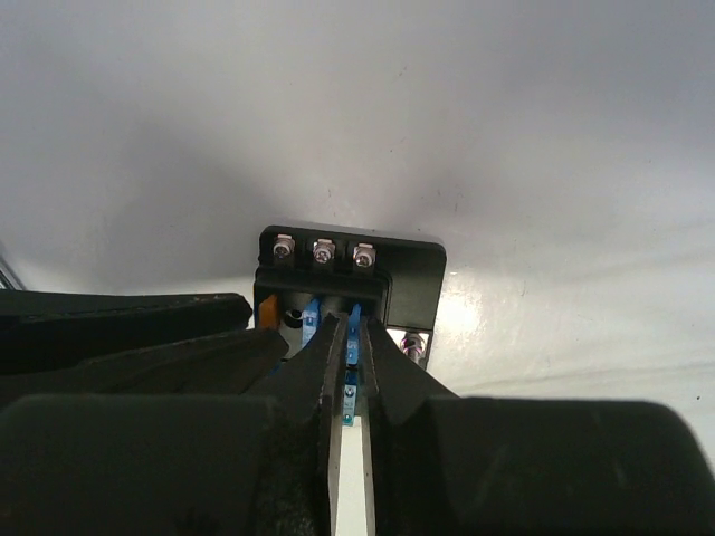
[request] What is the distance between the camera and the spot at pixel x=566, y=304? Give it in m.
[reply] 0.169
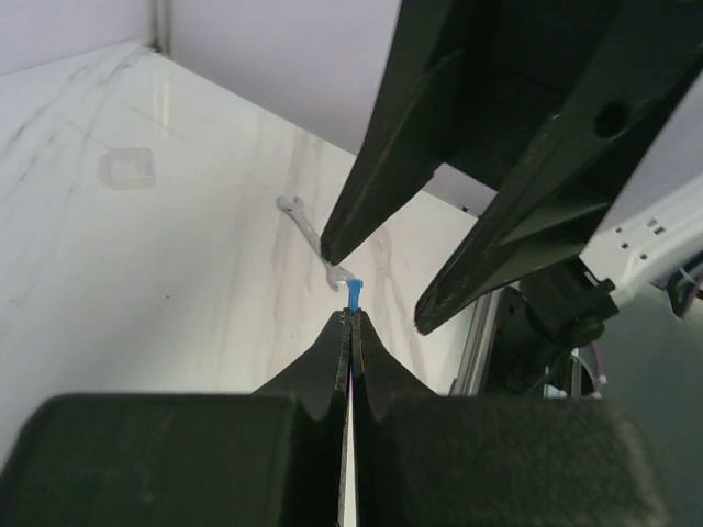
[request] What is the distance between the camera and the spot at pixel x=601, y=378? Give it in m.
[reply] 0.512
